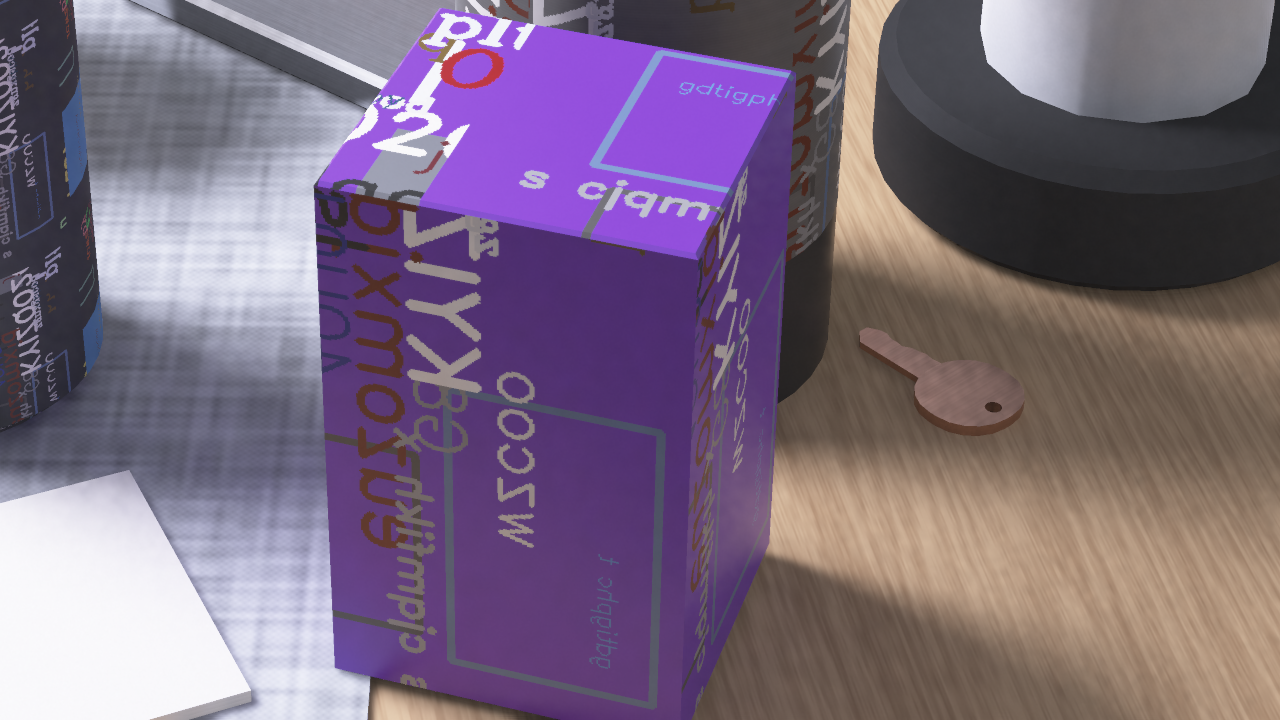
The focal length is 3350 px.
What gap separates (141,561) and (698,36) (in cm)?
16.3

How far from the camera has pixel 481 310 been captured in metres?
0.629

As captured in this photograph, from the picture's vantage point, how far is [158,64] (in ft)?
2.909

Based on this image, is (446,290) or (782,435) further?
(782,435)

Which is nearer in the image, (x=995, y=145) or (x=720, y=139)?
(x=720, y=139)

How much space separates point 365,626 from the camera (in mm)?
686

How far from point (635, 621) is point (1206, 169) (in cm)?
21.4

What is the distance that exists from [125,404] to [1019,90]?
231 mm

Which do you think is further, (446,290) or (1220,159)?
(1220,159)

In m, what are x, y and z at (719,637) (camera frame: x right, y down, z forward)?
(0.017, 0.058, 0.697)

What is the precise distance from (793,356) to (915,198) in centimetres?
7.8

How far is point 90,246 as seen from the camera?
757mm

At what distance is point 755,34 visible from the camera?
0.709 metres

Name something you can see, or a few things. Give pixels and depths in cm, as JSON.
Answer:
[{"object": "box", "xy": [552, 365], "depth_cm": 63.2}]

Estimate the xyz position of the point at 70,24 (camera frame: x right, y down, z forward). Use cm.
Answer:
(-12.3, -7.2, 72.3)

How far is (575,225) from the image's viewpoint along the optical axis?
61.4 cm

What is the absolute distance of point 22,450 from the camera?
75.3 centimetres

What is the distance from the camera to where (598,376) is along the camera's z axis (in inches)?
24.80
